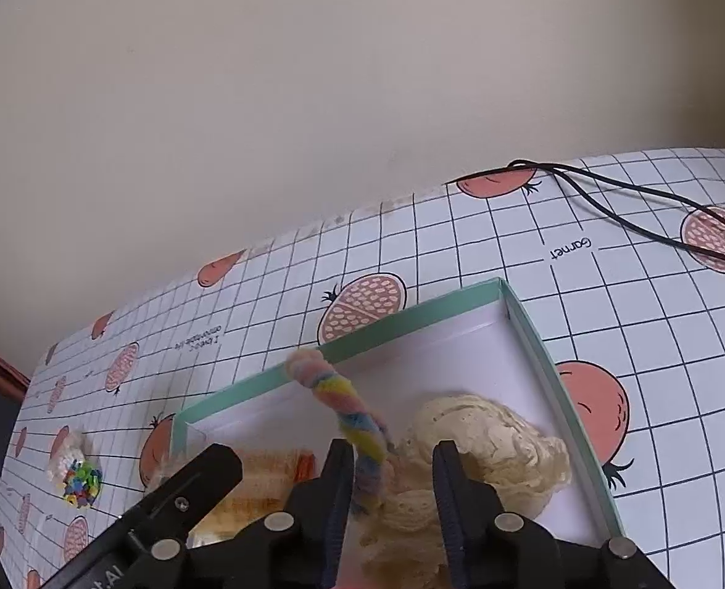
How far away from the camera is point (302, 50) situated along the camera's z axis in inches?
11.18

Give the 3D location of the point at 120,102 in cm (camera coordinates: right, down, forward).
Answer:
(-26.8, -22.5, 32.0)

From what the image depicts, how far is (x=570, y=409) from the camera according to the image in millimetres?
131

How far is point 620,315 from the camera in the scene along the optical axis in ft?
0.569

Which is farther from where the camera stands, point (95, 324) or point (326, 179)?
point (95, 324)

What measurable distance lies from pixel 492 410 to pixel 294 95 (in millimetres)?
314

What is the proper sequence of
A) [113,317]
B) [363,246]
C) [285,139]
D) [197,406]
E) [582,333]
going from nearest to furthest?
[582,333] → [197,406] → [363,246] → [285,139] → [113,317]

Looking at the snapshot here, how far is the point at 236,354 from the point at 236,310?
0.053 meters

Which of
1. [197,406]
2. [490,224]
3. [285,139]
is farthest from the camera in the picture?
[285,139]

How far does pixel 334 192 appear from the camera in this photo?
389mm

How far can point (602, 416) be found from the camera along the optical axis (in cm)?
14.7

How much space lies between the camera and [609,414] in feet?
0.477

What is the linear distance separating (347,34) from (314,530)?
0.341m

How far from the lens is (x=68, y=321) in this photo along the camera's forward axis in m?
0.624

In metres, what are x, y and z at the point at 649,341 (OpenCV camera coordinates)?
(0.150, 0.019, 0.156)

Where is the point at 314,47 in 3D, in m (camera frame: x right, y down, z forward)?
(-0.045, -0.220, 0.282)

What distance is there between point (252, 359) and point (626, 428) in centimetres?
25.3

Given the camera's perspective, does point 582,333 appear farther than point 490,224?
No

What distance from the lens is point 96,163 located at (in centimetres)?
37.8

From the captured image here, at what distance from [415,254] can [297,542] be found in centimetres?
22.8

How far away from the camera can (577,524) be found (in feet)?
0.393

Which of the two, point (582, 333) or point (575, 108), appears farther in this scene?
point (575, 108)

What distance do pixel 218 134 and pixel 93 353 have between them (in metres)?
0.374
